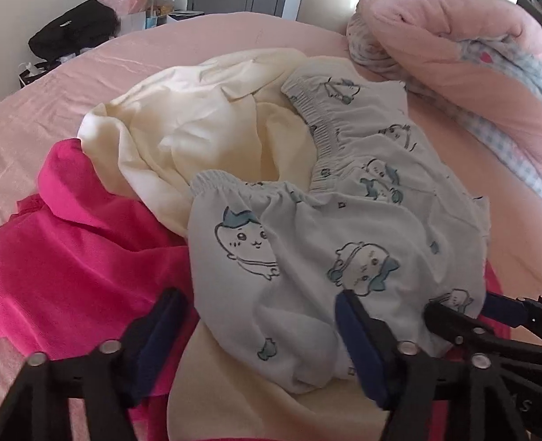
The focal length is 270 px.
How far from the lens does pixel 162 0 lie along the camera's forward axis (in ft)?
4.596

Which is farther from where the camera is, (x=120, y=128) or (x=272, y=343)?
(x=120, y=128)

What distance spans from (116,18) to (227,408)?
70.94 inches

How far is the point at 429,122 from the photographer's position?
0.414 meters

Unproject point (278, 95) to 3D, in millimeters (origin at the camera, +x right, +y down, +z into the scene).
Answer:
(8, -112, 227)

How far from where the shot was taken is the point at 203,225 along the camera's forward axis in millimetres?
121

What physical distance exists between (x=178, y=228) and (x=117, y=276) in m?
0.038

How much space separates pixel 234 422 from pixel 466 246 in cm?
17.8

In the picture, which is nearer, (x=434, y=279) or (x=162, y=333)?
(x=162, y=333)

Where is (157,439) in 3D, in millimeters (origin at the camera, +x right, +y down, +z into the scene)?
(-41, 82, 71)

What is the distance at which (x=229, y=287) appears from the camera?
0.348 ft

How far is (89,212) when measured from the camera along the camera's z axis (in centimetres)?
11.4

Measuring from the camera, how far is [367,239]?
0.155m

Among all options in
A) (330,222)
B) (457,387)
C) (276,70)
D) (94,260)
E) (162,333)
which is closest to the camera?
(457,387)

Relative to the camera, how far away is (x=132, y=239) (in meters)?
0.117

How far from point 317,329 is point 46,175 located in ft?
0.554

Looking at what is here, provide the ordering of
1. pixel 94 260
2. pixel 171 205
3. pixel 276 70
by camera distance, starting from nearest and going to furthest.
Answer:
pixel 94 260 < pixel 171 205 < pixel 276 70

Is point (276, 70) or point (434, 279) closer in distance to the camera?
point (434, 279)

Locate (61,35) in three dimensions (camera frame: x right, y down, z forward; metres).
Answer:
(-1.023, -0.919, 0.805)

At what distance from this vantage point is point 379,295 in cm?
14.1

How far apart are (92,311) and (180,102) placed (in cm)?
17.3

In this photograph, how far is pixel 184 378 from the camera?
0.274 ft

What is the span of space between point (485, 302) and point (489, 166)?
0.375 m
